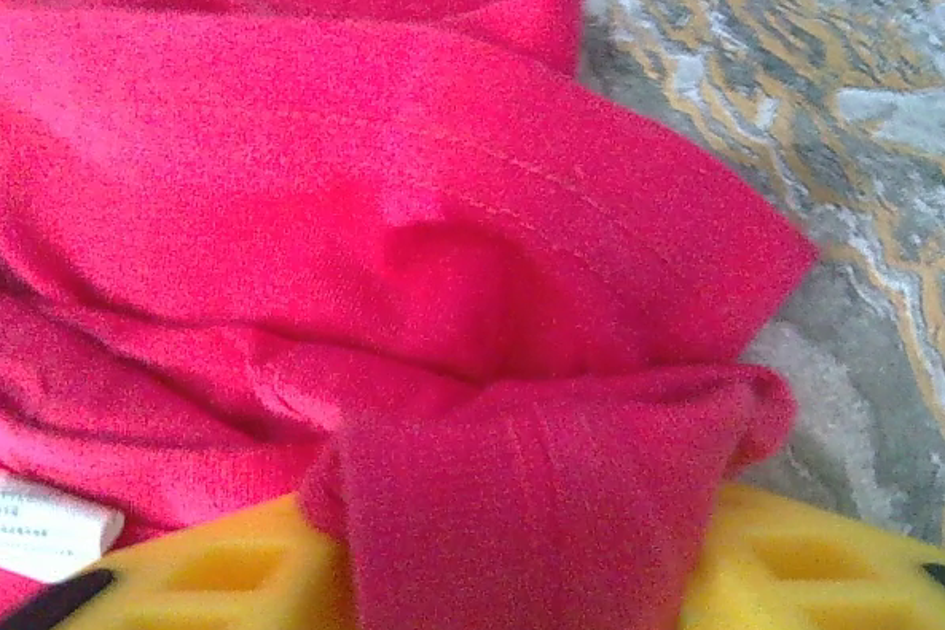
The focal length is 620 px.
Moving sideways, through which edge could the white tag at pixel (53,531) leave the frame only after the longer trip: left or right? -> right
Are both of these false from the camera's view: 'the white tag at pixel (53,531) is left of the gripper' and 'the gripper is right of the white tag at pixel (53,531)'? -> no
